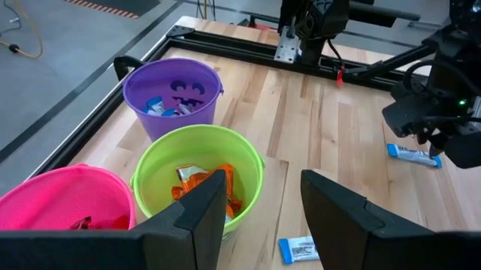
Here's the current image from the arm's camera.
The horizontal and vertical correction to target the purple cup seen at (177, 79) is 0.131 m left and 0.004 m up.
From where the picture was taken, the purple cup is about 0.447 m away.
